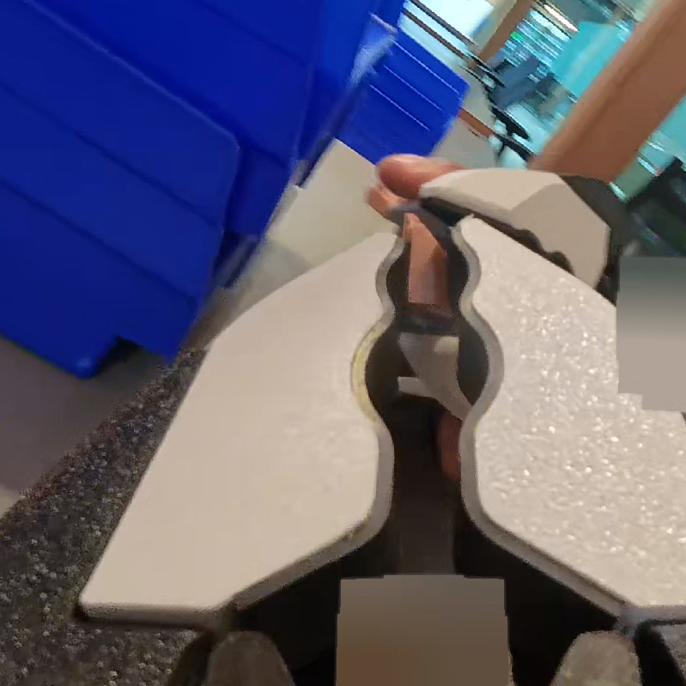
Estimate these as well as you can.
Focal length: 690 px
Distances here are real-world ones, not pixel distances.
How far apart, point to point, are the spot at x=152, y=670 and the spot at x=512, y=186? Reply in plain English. Straight line: 143 mm.
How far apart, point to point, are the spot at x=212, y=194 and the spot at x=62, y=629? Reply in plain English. Straight line: 135 mm.
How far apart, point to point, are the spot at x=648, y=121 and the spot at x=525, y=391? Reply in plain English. Straight line: 1776 mm.
